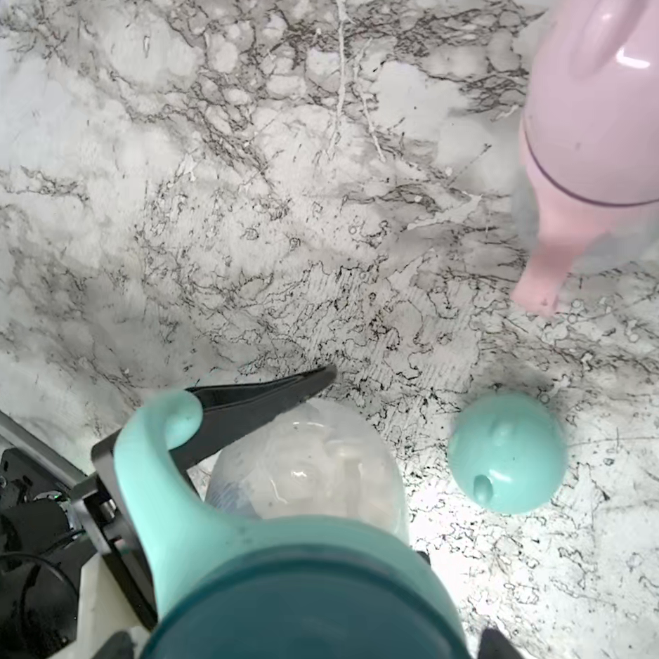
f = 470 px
Question: Tell me how far into the scene the pink-capped bottle sits, measured from the camera.
1) 0.06 m
2) 0.12 m
3) 0.03 m
Answer: 2

Question: In the real world, how wide is the mint dome cap?
1) 0.06 m
2) 0.17 m
3) 0.10 m
4) 0.04 m
Answer: 1

Question: Please give distance of the mint dome cap at pixel [506, 452] from the pink-capped bottle at pixel [649, 108].
1) 0.08 m
2) 0.17 m
Answer: 2

